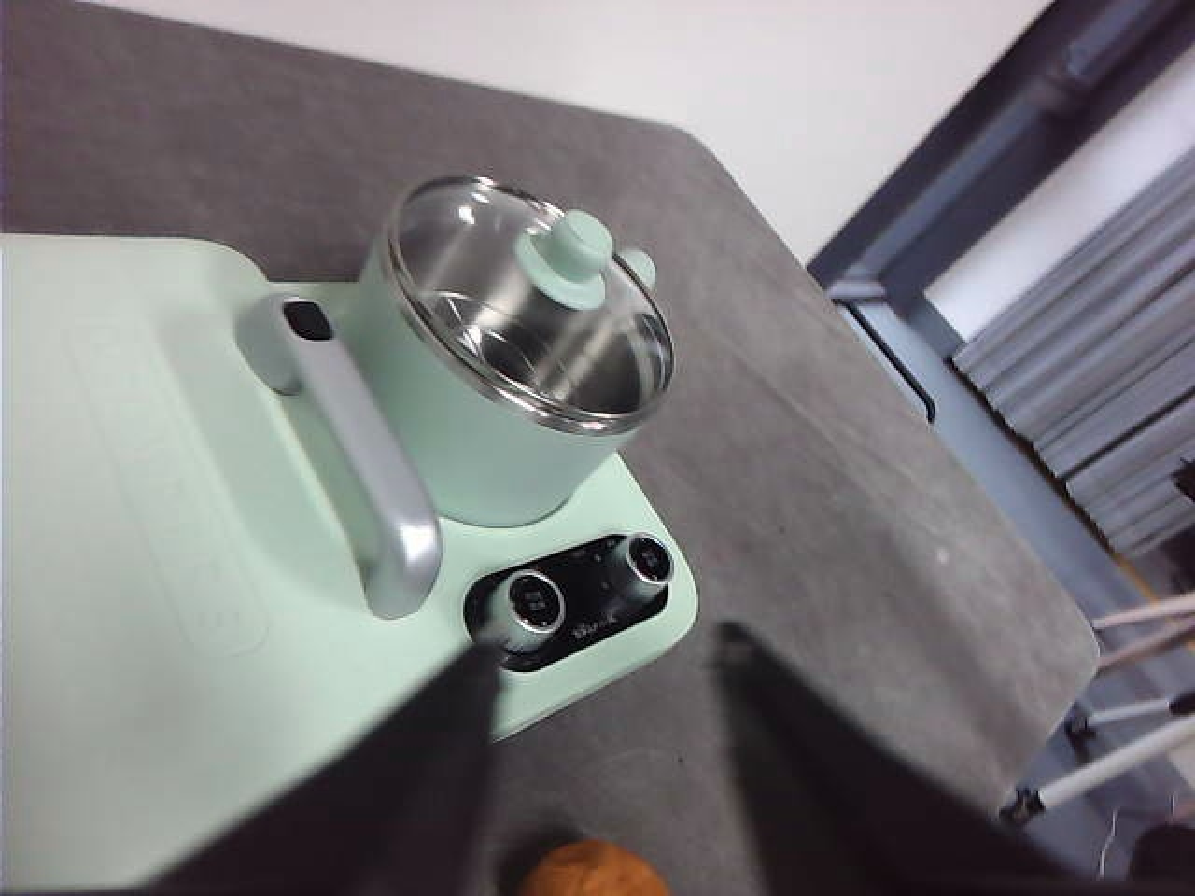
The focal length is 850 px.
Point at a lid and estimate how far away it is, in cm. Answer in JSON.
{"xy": [516, 288], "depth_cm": 40.1}
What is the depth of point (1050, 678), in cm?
76.1
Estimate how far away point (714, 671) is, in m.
0.533
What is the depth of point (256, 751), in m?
0.269
